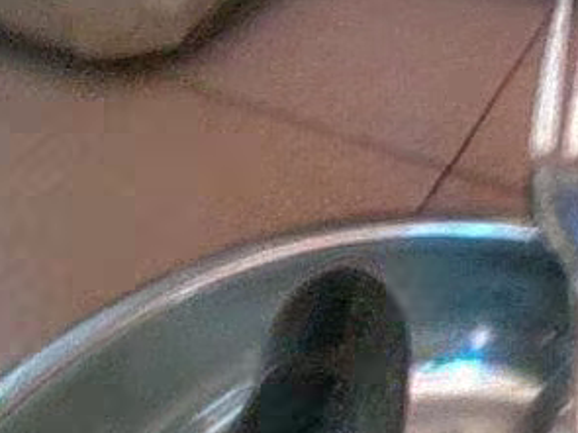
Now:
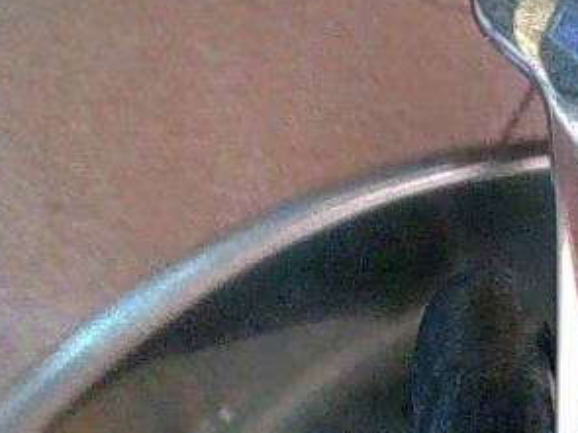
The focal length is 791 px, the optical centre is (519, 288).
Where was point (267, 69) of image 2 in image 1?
[174, 205]
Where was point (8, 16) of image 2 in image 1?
out of view
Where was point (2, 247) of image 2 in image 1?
out of view
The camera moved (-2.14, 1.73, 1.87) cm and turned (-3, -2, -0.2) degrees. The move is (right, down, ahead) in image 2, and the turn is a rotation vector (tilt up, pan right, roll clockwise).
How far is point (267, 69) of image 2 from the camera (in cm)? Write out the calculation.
In image 1: (174, 205)
Lens distortion: small
Without the rotation = (174, 205) rotated by (3, 2, 0.2) degrees = (205, 163)
Disparity in y = 163 - 69 = 94 px
Pixels from centre = 163 - 288 = -125 px
Depth = (focal length × move down - pixels from centre × move ahead) / disparity = (791 × 1.73 - (-125) × 1.87) / 94 = (1368.43 - (-233.75)) / 94 = 1602.18 / 94 = 17.0 cm
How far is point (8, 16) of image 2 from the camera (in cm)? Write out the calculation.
In image 1: out of view, so can't triangulate
Depth by eye ≈ 17.0 cm
